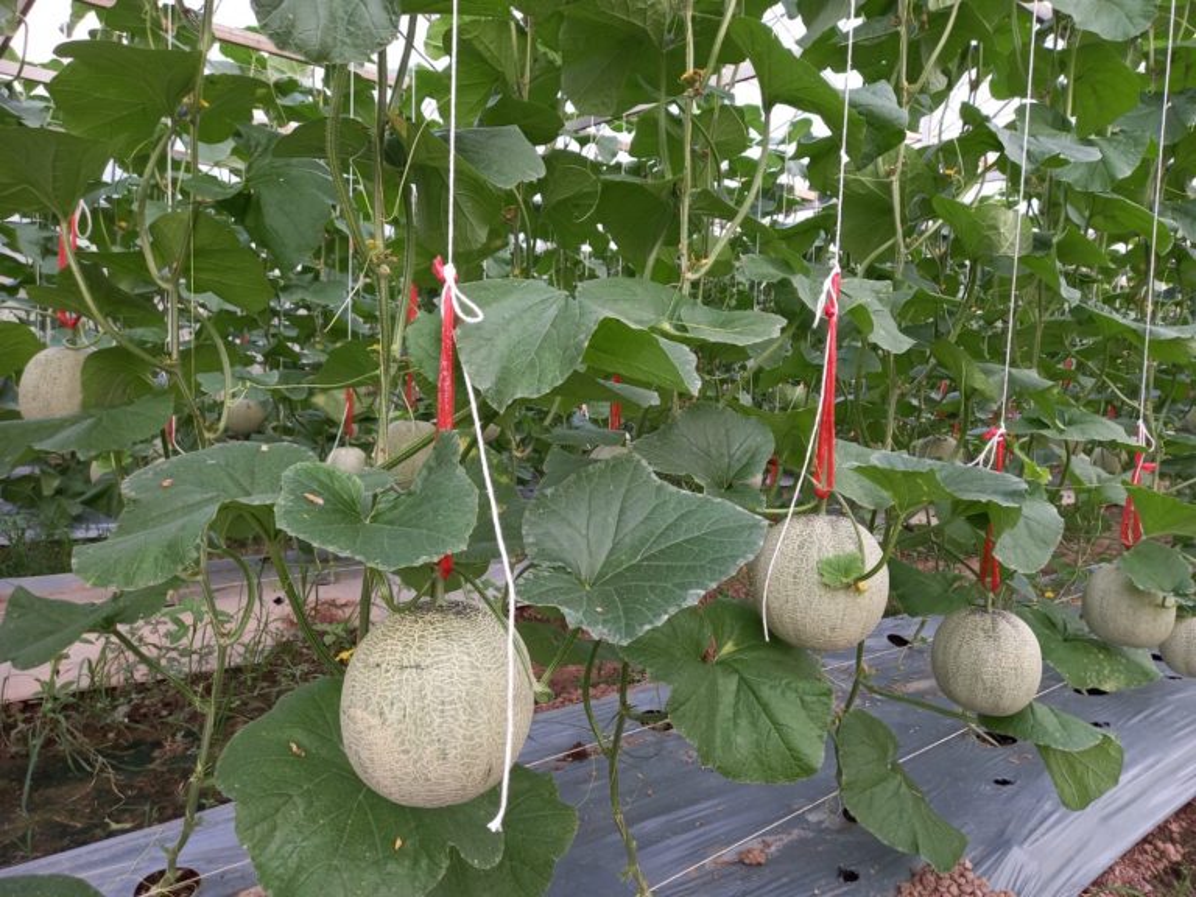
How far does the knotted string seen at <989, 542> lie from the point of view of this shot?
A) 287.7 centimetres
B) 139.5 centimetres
B) 139.5 centimetres
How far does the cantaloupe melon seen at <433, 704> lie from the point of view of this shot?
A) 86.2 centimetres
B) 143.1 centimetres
A) 86.2 centimetres
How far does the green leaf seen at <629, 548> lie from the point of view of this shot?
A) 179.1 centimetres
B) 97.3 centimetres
B) 97.3 centimetres
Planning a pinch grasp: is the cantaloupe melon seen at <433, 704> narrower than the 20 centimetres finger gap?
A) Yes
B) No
A) Yes
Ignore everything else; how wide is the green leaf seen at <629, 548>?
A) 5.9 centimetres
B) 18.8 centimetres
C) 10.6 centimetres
B) 18.8 centimetres
